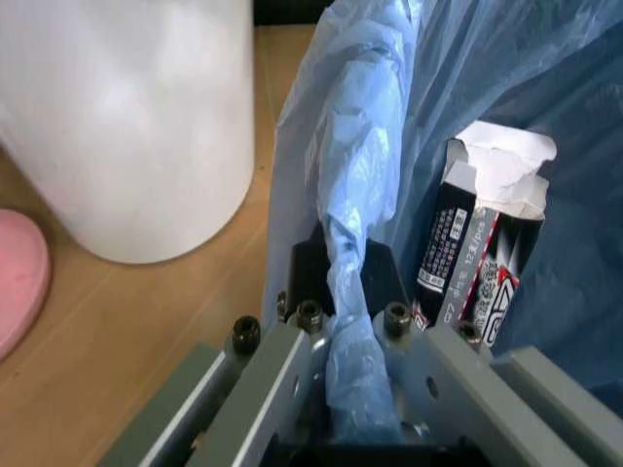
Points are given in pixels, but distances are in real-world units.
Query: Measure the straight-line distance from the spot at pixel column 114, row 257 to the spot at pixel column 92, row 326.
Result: 81 millimetres.
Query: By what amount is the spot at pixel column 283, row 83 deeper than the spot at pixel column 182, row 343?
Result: 274 millimetres.
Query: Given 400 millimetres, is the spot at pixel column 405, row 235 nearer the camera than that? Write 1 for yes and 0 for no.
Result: 1
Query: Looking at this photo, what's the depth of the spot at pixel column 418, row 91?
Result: 173 millimetres.
